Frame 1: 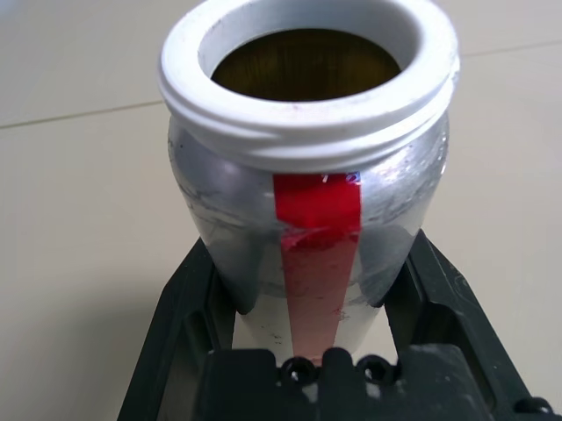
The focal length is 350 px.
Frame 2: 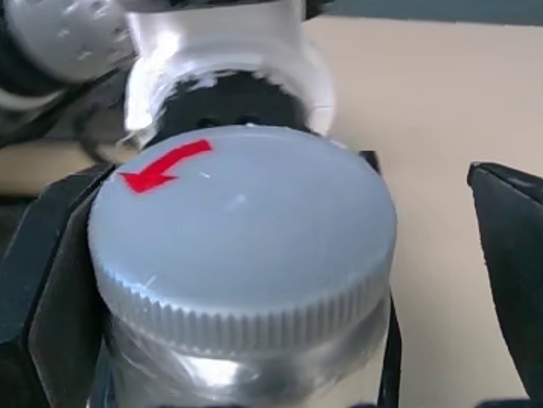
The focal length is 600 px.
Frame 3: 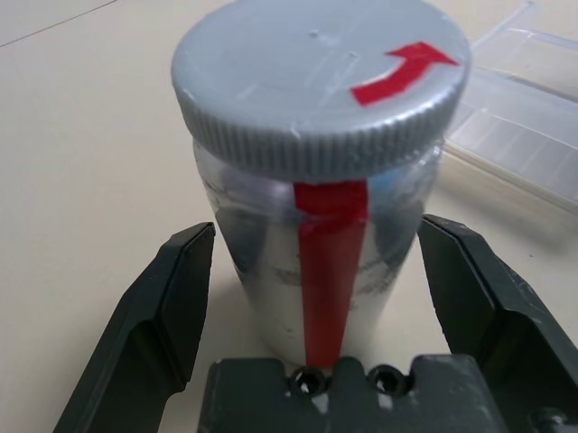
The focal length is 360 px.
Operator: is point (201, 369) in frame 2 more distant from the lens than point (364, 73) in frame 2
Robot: no
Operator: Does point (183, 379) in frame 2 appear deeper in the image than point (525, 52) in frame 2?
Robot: no
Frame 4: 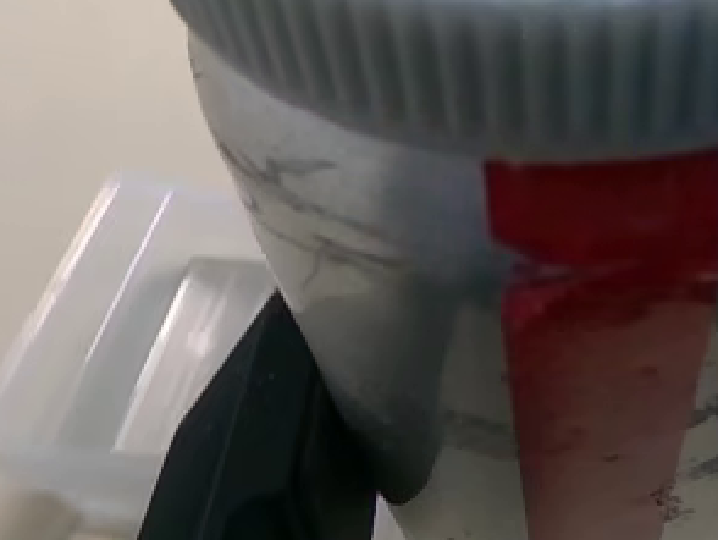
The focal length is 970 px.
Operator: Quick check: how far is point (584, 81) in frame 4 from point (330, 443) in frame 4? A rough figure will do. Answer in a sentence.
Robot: That's roughly 55 millimeters.
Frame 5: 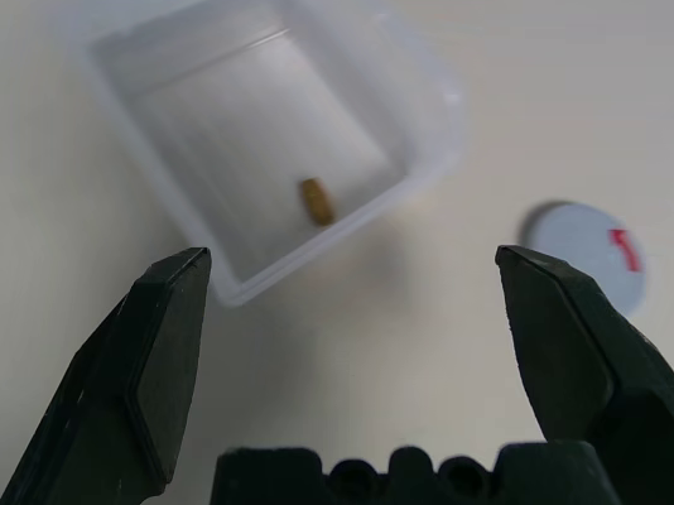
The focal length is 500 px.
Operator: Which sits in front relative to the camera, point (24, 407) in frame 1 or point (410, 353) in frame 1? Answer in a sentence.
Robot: That would be point (410, 353) in frame 1.
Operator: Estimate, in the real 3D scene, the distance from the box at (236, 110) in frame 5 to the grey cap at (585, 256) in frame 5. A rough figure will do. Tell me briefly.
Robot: 167 millimeters
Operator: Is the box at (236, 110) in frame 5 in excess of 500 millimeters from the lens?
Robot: no
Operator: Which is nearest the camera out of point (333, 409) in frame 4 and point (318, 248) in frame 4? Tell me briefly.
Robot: Point (318, 248) in frame 4.
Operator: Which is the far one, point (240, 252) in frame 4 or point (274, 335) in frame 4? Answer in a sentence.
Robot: That would be point (240, 252) in frame 4.
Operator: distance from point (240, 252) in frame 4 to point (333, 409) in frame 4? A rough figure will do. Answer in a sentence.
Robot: It comes to 235 millimeters.
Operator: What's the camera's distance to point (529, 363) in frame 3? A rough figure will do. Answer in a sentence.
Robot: I'd estimate 75 millimeters.
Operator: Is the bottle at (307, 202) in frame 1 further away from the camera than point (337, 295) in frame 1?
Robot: no
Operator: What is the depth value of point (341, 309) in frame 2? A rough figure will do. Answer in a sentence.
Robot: The camera is 91 millimeters from point (341, 309) in frame 2.
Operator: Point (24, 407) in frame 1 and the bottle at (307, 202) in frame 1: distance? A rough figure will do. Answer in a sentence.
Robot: It's about 189 millimeters.
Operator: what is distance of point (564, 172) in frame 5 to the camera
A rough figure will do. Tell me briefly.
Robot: Somewhere near 240 millimeters.
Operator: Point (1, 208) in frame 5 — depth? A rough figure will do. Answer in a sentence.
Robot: It's roughly 187 millimeters from the lens.
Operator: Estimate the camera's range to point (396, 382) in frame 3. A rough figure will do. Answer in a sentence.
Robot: Its depth is about 64 millimeters.
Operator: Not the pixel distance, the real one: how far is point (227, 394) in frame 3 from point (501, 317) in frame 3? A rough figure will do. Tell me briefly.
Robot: 62 millimeters or so.
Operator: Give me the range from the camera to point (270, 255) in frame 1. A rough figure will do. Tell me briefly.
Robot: Looks like 63 millimeters.
